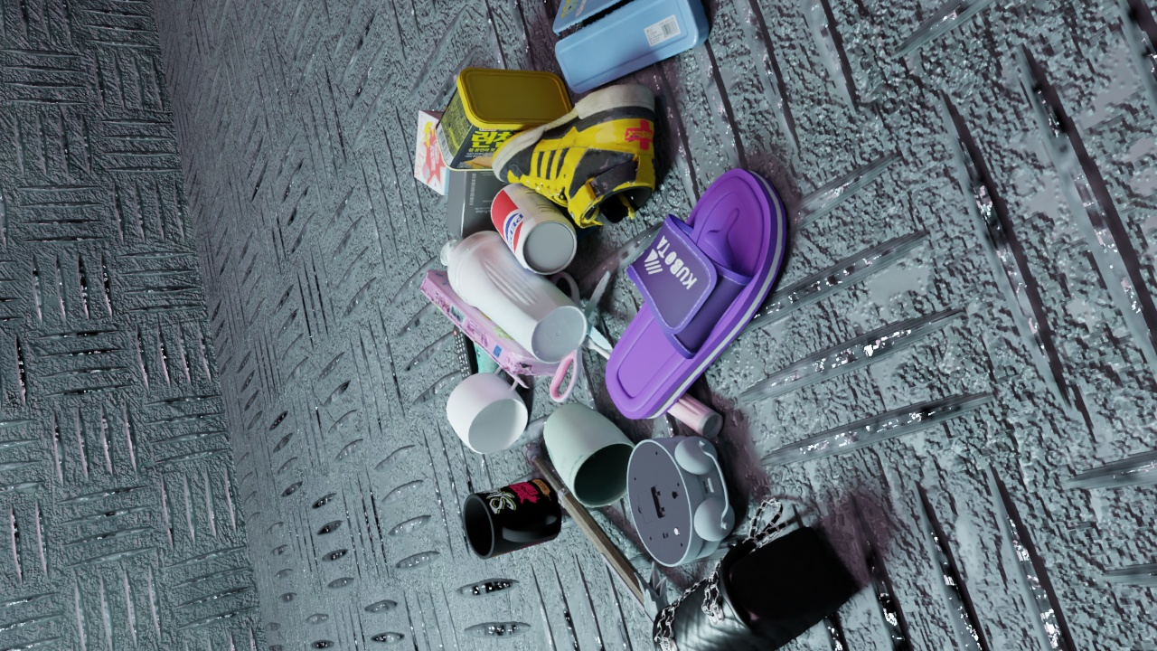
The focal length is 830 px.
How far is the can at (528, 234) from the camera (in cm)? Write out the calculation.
Opposite edges: (503, 187), (564, 269)
True size across the line of sight ≈ 11.6 cm
Apparent size = √((564 - 503)² + (269 - 187)²) = 102 px
Depth = focal length · true size / apparent size = 830 · 11.6 / 102 = 94.4 cm
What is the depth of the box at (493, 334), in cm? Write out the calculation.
Opposite edges: (424, 278), (549, 377)
True size across the line of sight ≈ 20.3 cm
Apparent size = √((549 - 424)² + (377 - 278)²) = 159 px
Depth = focal length · true size / apparent size = 830 · 20.3 / 159 = 106.0 cm
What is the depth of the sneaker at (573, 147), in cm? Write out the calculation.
Opposite edges: (490, 158), (654, 157)
True size across the line of sight ≈ 17.4 cm
Apparent size = √((654 - 490)² + (158 - 157)²) = 164 px
Depth = focal length · true size / apparent size = 830 · 17.4 / 164 = 88.1 cm
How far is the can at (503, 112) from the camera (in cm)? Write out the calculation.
Opposite edges: (444, 159), (564, 82)
True size across the line of sight ≈ 16.3 cm
Apparent size = √((564 - 444)² + (159 - 82)²) = 143 px
Depth = focal length · true size / apparent size = 830 · 16.3 / 143 = 94.6 cm
